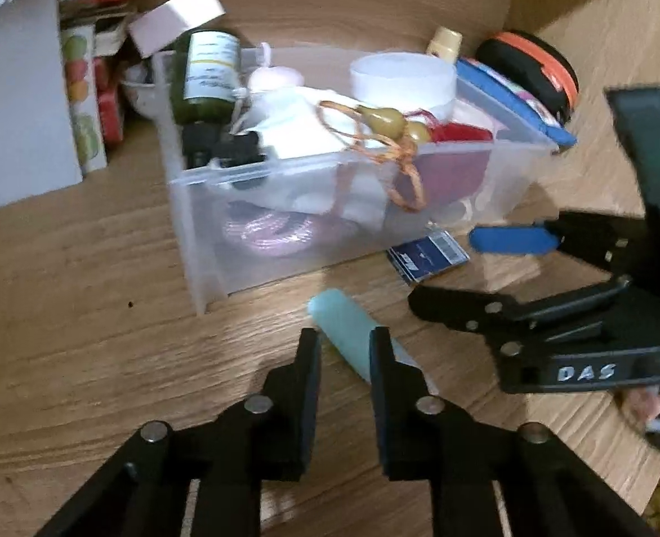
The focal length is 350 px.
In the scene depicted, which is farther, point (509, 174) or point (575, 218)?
point (509, 174)

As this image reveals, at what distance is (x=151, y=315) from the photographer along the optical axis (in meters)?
0.151

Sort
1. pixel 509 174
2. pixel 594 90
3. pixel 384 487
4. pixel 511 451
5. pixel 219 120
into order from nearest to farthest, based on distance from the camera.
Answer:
1. pixel 511 451
2. pixel 384 487
3. pixel 219 120
4. pixel 509 174
5. pixel 594 90

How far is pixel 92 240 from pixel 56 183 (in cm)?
7.5

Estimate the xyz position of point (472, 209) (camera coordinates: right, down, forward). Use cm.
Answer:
(9.7, -3.9, 22.0)

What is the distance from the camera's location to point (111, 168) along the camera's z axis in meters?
0.215

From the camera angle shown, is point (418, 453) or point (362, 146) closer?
point (418, 453)

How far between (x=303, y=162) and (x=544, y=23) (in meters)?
0.485

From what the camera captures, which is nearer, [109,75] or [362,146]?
[362,146]

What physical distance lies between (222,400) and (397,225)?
0.128m

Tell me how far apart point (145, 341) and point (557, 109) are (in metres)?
0.472

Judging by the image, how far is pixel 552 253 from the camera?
0.238 metres

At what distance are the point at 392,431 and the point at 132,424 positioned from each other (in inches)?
4.31

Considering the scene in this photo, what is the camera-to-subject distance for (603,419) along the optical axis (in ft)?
0.474

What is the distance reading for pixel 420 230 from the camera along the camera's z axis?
0.207 meters

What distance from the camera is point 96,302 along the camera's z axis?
147 millimetres

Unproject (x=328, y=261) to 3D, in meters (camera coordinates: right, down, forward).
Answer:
(-0.001, -0.004, 0.186)

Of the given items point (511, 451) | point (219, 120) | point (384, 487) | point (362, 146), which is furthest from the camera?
point (219, 120)

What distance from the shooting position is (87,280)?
0.154 metres

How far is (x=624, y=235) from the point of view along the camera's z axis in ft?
0.438

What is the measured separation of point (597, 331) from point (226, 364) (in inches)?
5.83

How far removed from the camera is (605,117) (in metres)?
0.311

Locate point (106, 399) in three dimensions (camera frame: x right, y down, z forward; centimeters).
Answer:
(-9.7, 5.7, 11.9)
